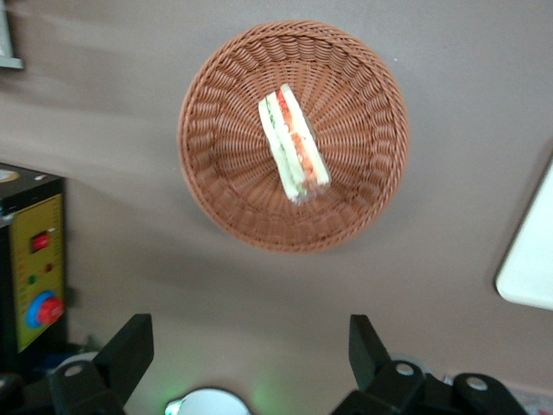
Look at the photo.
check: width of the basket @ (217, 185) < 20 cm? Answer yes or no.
no
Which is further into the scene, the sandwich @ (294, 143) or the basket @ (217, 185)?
basket
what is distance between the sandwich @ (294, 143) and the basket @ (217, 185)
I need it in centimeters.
15.0
